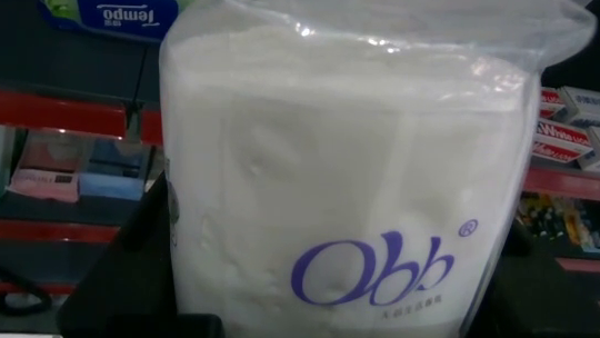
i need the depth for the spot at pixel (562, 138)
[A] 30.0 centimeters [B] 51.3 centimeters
[B] 51.3 centimeters
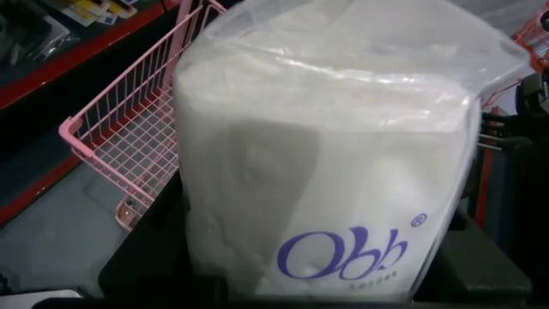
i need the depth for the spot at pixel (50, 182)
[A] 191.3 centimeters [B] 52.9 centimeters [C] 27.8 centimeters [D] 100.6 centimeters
[D] 100.6 centimeters
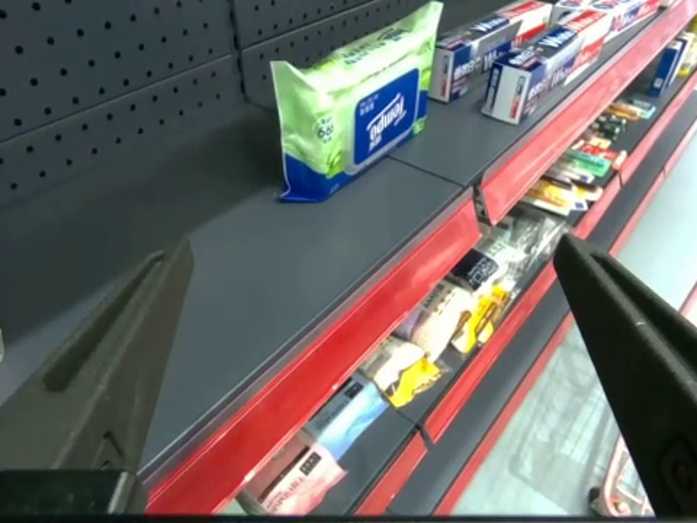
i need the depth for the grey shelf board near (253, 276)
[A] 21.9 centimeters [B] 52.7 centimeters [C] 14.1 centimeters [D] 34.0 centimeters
[D] 34.0 centimeters
